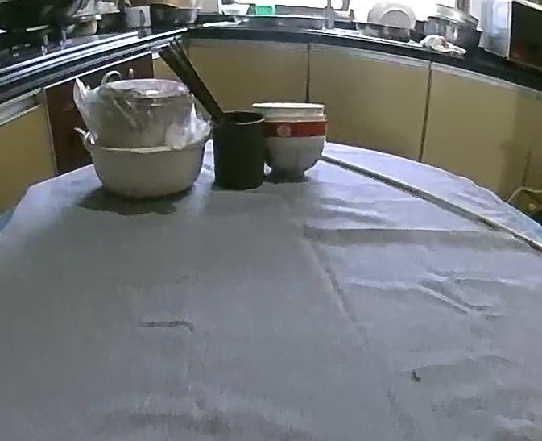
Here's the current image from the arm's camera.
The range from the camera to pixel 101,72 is 43 in.
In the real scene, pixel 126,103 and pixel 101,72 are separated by 21 in, point to point.
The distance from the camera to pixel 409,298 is 20 in.
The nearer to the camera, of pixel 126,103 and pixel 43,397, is pixel 43,397.
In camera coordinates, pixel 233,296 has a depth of 19 in.
